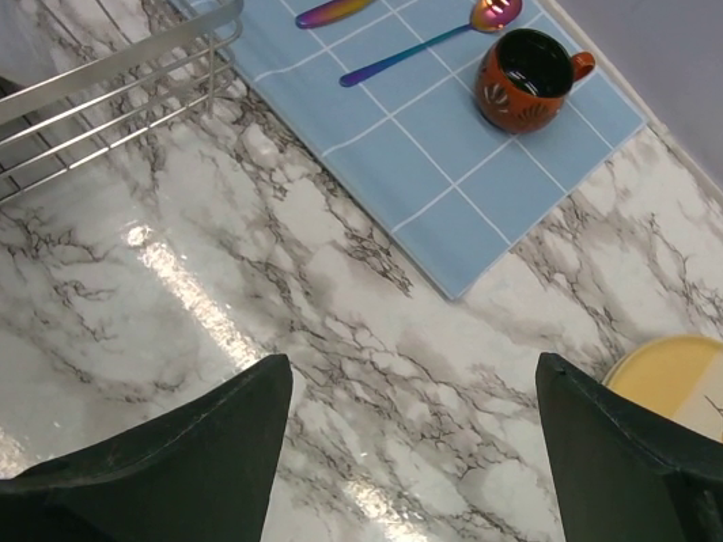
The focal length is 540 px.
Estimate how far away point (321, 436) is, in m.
0.369
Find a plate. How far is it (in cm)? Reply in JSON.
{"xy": [688, 378], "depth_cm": 45.2}
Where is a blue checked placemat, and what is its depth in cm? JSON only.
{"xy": [454, 188], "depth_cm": 45.9}
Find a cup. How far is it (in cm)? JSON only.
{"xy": [527, 75], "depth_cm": 48.6}
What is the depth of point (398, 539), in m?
0.363
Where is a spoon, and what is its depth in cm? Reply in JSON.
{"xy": [498, 8], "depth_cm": 50.9}
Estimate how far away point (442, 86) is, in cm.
48.7
